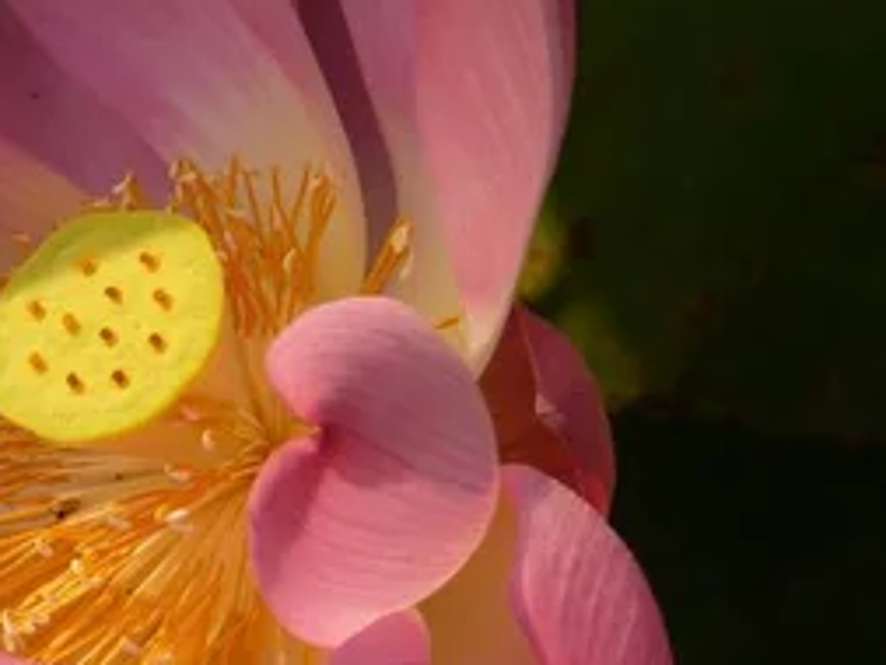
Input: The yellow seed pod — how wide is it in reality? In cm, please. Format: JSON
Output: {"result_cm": 3.1}
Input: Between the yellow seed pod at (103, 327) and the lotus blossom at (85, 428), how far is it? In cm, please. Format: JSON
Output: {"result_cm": 1.2}
